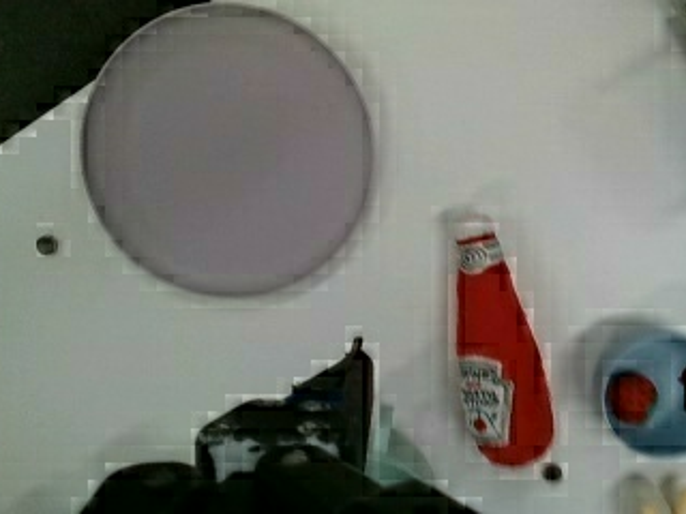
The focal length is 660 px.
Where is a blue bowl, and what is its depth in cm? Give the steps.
Pixel: (650, 352)
Edge pixels: (650, 452), (656, 330)
Size in pixels = √((656 - 650)² + (452 - 330)²) = 122 px
Physical size ≈ 10.4 cm
Distance from the camera = focal length × physical size / size in pixels = 660 × 10.4 / 122 = 56.3 cm
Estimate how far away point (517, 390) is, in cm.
55.0
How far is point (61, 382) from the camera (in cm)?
56.8
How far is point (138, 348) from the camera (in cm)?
57.0
